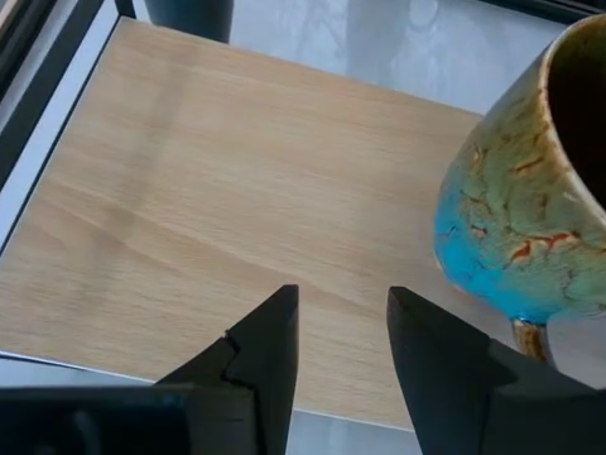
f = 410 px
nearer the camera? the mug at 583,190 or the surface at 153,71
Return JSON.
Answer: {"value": "mug at 583,190"}
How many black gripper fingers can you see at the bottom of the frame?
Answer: two
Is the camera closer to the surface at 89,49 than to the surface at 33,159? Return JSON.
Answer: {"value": false}
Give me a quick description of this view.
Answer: A black gripper is over a pale wood-grain board, with a glazed blue, green and brown cup at the right edge.
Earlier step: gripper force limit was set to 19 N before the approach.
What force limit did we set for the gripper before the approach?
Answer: The gripper force limit was set to 19 N.
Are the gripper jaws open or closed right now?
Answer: open, with a gap between them
